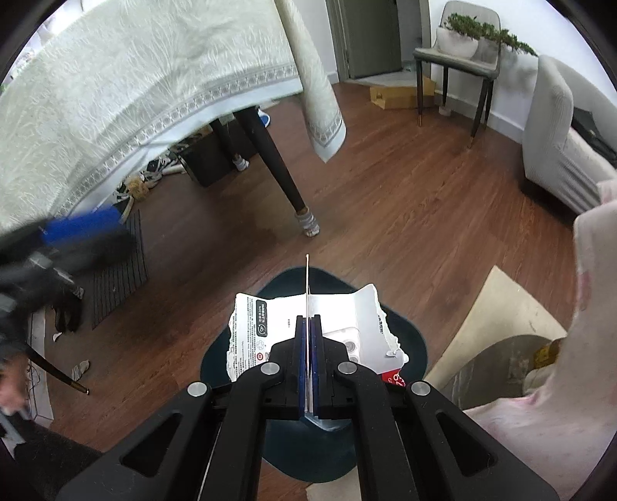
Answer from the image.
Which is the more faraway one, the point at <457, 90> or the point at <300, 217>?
It would be the point at <457, 90>.
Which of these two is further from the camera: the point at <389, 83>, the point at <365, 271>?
My answer is the point at <389, 83>.
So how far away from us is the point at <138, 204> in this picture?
About 107.6 cm from the camera.
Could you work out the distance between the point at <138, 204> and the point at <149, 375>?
I'd say 99.4 cm.
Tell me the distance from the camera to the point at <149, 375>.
Maybe 52.8 cm.
